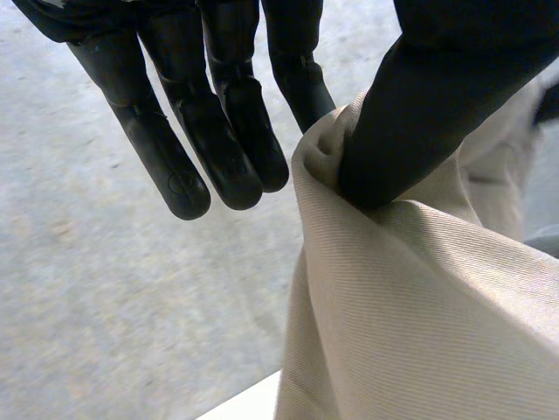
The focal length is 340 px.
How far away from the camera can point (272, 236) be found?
0.728 m

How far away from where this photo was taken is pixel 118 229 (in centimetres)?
61.3

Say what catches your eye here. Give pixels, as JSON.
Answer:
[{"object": "cloth", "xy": [419, 306]}]

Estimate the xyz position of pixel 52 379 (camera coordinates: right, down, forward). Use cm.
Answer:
(-37.2, 27.2, 55.5)

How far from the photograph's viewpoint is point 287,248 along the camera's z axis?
2.428ft

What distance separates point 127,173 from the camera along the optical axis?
62.8 cm

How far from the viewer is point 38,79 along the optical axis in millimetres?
586

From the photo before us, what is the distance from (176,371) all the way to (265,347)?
177 millimetres

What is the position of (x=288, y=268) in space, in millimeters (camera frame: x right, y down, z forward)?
(18, 118, 735)

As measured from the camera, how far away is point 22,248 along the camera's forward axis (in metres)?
0.555

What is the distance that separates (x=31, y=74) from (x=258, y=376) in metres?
0.692

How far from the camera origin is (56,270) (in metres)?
0.571

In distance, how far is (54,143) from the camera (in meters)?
0.587

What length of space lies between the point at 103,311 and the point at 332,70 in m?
0.715

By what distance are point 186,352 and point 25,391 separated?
9.83 inches
